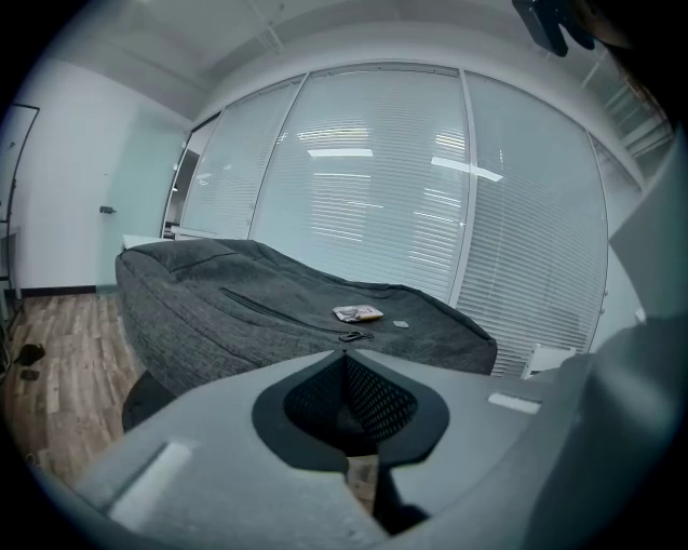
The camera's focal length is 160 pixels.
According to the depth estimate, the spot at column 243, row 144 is 93.2 cm from the camera.
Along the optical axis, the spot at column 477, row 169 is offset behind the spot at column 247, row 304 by 39.3 cm.
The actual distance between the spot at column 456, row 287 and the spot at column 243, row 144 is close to 167.2 cm.
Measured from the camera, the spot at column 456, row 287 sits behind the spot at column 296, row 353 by 46.9 cm.
